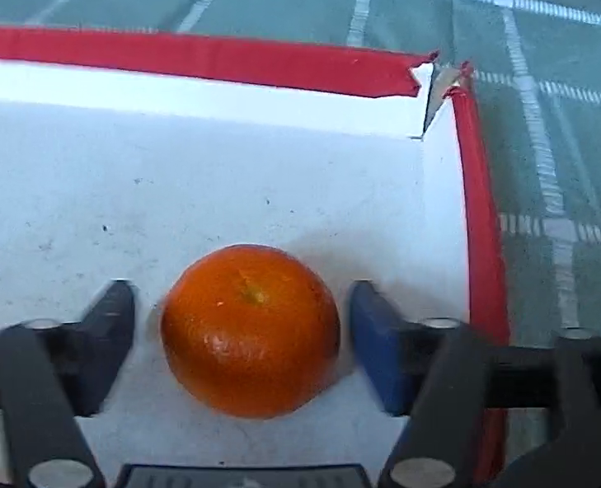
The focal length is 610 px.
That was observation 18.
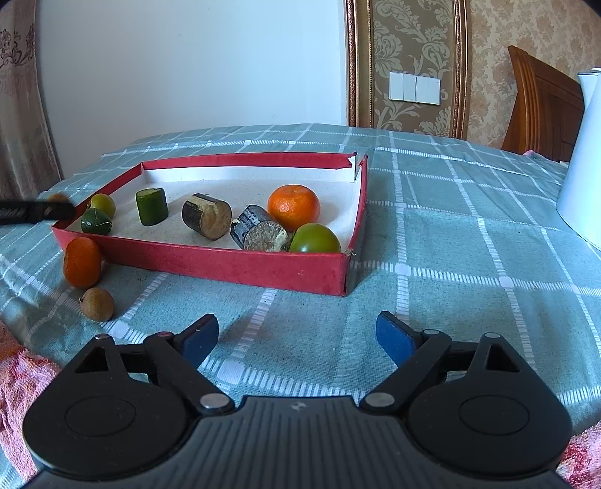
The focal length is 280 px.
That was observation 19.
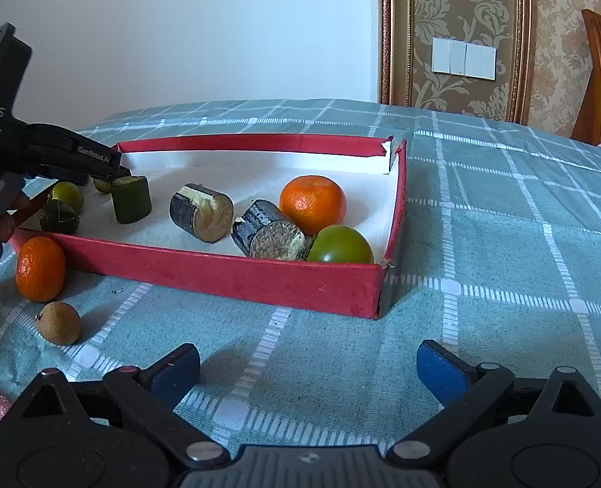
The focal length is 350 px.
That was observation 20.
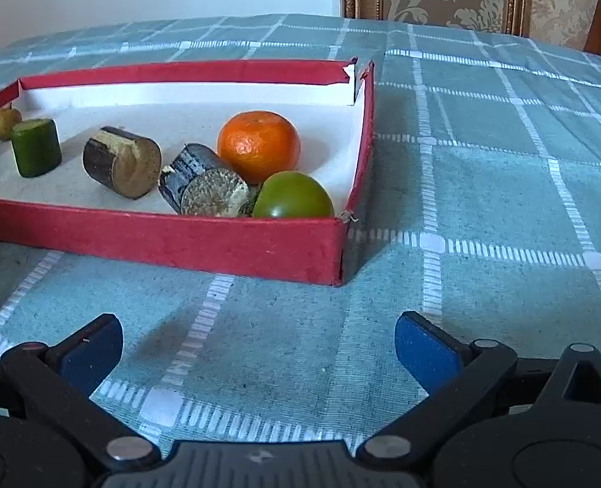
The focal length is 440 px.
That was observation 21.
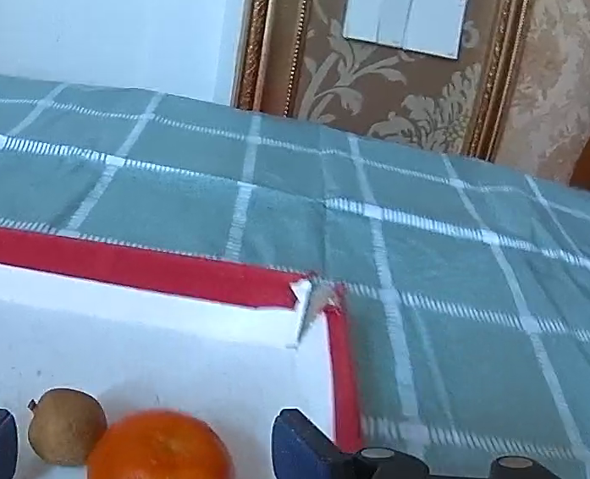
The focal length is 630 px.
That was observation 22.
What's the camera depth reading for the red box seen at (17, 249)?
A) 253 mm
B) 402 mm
A
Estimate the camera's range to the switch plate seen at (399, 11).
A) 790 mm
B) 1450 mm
A
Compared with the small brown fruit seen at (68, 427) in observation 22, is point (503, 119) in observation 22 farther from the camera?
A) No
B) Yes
B
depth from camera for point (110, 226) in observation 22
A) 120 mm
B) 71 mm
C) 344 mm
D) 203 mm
C
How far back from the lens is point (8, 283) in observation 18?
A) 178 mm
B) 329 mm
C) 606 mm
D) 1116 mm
A
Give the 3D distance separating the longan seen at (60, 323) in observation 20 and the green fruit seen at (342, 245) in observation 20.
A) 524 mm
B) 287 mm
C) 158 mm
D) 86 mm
C
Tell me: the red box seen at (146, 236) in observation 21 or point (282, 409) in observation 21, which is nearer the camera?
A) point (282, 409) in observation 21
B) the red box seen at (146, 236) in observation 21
A
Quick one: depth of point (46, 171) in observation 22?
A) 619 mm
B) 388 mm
B
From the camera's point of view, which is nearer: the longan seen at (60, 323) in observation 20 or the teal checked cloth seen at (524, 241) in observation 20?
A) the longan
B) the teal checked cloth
A
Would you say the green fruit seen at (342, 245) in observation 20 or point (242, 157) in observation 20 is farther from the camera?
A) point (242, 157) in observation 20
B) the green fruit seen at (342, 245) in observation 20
A
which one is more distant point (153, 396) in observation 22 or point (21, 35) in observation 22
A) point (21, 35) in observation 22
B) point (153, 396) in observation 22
A
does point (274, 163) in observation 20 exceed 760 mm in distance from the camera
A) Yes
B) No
B
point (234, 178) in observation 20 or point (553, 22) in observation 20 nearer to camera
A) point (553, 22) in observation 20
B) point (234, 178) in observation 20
B
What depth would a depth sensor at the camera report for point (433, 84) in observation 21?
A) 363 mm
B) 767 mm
A
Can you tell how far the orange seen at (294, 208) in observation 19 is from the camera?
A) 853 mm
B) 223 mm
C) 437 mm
B
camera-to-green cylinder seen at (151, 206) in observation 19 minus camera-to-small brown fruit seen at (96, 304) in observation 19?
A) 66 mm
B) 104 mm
B
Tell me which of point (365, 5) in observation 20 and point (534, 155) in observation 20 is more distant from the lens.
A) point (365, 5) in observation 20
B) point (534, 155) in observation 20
A
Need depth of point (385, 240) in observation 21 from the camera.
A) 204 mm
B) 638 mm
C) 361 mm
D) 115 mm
A
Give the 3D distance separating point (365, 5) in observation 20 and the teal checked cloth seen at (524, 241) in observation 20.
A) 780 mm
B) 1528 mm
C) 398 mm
A
